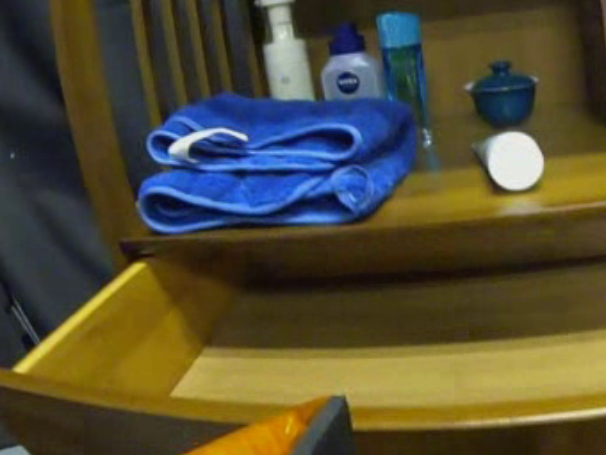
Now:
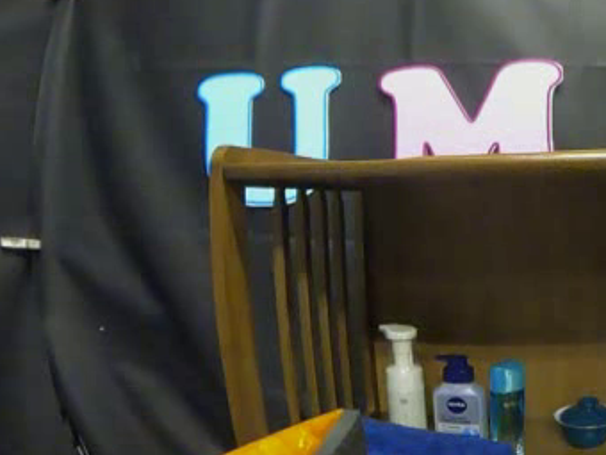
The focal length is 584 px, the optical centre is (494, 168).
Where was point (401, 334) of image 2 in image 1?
[277, 0]
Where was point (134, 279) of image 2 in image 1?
[35, 91]
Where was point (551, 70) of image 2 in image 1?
out of view
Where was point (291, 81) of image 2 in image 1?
out of view
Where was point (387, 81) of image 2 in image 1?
out of view
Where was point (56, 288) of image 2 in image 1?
out of view
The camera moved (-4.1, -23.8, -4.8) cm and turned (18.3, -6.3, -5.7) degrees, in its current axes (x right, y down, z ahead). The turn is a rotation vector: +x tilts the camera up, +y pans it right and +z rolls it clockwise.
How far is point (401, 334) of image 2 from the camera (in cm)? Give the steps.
Match in image 1: (277, 0)
Lens distortion: too large to triangulate
Depth ≈ 63.1 cm
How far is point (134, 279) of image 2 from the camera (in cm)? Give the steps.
Match in image 1: (35, 91)
Lens distortion: too large to triangulate
Depth ≈ 111.0 cm
